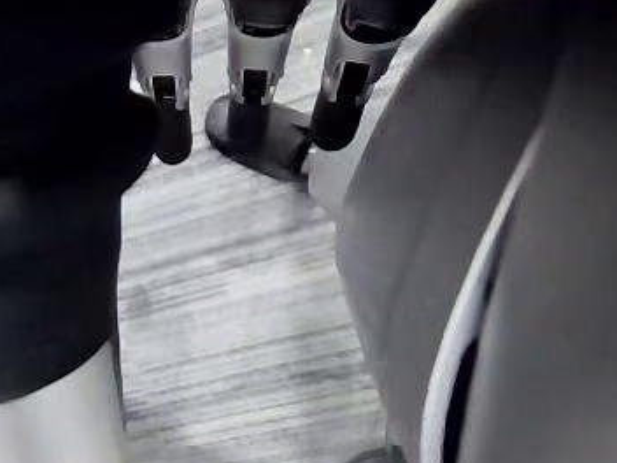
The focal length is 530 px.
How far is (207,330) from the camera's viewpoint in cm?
56.7

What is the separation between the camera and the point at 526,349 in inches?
2.91

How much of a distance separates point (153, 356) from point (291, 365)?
156 millimetres

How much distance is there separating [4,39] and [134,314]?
0.567m

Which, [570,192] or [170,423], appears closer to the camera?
[570,192]

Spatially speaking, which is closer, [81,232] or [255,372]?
[81,232]

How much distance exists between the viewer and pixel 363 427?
57.0cm

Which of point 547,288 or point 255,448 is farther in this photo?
point 255,448

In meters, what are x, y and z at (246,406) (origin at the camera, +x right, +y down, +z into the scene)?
(-0.069, 0.191, 0.577)

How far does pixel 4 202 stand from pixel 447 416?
7.2cm

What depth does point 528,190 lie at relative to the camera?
0.076 metres

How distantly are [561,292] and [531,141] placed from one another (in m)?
0.020

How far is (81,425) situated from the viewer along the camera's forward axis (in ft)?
0.226

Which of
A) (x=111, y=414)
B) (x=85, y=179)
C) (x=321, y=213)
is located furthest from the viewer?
(x=321, y=213)

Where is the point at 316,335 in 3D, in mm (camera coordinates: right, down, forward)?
(7, 109, 559)

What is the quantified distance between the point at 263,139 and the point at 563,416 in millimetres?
465

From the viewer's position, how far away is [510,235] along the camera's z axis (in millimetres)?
77

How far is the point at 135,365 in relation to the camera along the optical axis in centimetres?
58.0

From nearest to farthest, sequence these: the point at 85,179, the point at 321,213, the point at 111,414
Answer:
the point at 85,179, the point at 111,414, the point at 321,213

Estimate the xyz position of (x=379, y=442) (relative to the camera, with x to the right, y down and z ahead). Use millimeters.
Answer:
(72, 221, 573)

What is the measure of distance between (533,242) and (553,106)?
0.018m

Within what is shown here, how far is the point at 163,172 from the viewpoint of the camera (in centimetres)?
54.7

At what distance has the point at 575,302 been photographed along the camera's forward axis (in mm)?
68
